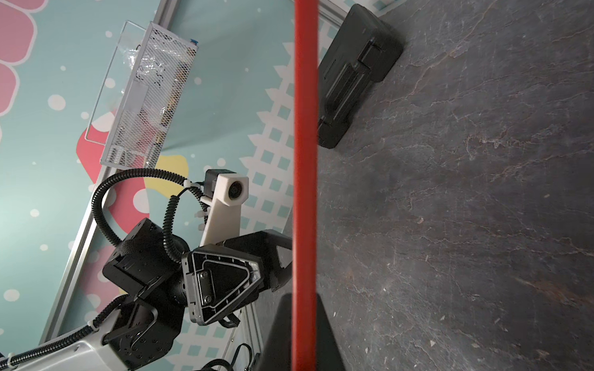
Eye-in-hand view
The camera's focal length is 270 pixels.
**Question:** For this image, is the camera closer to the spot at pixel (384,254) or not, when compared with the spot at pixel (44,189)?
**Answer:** yes

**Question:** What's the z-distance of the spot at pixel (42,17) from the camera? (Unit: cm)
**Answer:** Looks like 52.7 centimeters.

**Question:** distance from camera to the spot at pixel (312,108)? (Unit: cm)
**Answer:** 6.0 centimeters from the camera.

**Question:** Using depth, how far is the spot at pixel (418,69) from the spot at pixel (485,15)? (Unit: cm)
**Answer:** They're about 10.0 centimeters apart.

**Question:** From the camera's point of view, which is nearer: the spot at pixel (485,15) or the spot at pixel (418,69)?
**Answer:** The spot at pixel (485,15), by the look of it.

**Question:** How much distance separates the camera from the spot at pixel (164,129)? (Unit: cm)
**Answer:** Looks like 50.8 centimeters.

